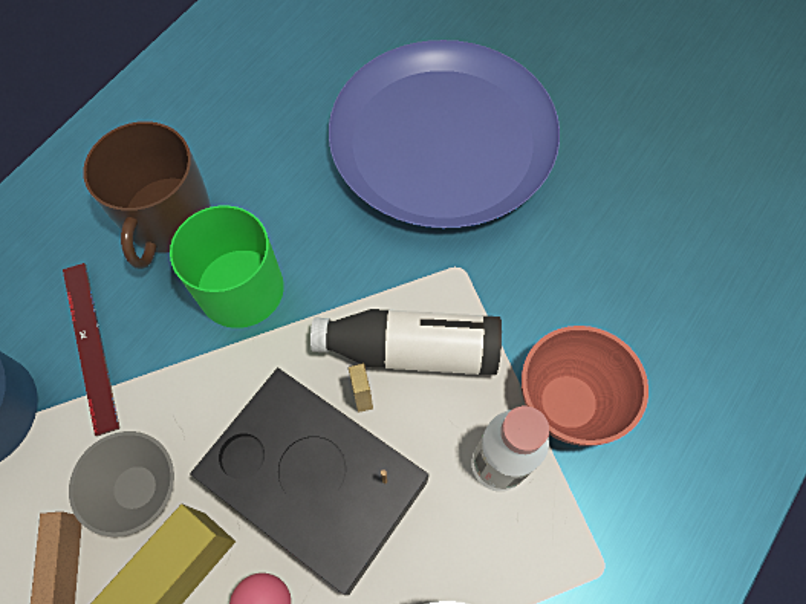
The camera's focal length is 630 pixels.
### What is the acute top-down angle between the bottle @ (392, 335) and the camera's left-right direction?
4 deg

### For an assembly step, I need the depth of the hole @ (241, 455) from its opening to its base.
1 centimeter

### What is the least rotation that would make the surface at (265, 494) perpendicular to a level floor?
90 deg

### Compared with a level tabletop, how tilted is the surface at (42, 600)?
0 deg

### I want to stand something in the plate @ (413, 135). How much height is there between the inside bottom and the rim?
2 centimeters

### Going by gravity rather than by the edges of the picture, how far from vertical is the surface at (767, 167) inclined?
90 deg

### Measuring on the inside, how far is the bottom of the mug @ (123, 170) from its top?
7 centimeters

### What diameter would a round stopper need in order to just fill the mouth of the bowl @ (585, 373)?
9 centimeters

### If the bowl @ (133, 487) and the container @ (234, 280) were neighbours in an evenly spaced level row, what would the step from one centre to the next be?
20 centimeters

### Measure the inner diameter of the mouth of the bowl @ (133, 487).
8 centimeters

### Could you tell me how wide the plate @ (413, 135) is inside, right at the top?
23 centimeters

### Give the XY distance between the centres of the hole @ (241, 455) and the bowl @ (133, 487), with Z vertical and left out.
10 centimeters

